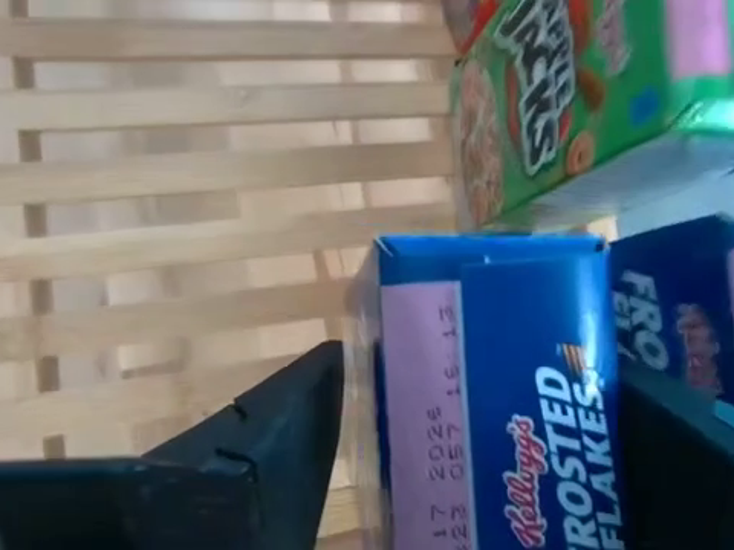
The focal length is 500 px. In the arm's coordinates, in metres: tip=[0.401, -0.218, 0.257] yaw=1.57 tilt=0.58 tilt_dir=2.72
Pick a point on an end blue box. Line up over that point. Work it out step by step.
End blue box: pixel (494, 413)
Spot straight below the gripper: (465, 358)
Gap right in the picture ≈ -0.007 m (measured in the arm's xy plane; from this camera angle, the point appears right of the landing spot)
Gap up in the picture ≈ -0.008 m
Picture right, in the arm's axes = (cos(yaw), sin(yaw)) = (cos(1.57), sin(1.57)) = (0.001, 1.000)
Picture up, in the arm's axes = (-sin(yaw), cos(yaw)) = (-1.000, 0.001)
Move = gap right * picture right + gap up * picture up = -0.007 * (0.001, 1.000) + (-0.008) * (-1.000, 0.001) = (0.008, -0.007) m
New position = tip + move = (0.401, -0.218) + (0.008, -0.007) = (0.409, -0.225) m
Distance to move = sqrt(0.008^2 + (-0.007)^2) = 0.011 m
Lined up already (within 0.02 m)? 0.011 < 0.02, so yes
